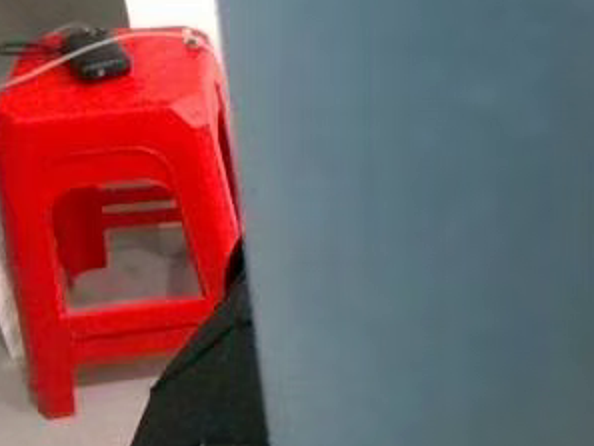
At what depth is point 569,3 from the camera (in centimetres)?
4.1

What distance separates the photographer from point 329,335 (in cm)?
6.0

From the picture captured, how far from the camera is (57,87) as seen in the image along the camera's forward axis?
40.88 inches

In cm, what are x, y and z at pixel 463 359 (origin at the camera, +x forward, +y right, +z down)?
(5.5, 1.1, 0.9)

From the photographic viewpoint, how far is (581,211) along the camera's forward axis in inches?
1.83

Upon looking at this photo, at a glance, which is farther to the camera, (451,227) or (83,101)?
(83,101)

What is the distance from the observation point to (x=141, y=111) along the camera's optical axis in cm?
97.1

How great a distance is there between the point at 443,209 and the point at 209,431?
0.03 m

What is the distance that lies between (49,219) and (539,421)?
1.05 metres

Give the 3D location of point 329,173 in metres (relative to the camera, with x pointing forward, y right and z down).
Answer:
(0.054, 0.002, -0.003)

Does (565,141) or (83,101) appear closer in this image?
(565,141)

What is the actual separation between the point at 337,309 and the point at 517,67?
23 mm

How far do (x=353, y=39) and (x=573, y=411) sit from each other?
29mm

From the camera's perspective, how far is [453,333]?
54 millimetres

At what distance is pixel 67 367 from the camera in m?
1.17

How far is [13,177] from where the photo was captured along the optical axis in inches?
40.23

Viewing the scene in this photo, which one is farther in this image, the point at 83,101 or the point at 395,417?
the point at 83,101

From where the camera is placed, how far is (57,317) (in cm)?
113.0

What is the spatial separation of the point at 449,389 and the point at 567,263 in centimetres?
1.3

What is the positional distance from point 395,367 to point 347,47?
23 mm

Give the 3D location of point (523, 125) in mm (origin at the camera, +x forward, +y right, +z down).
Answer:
(45, 13, -6)
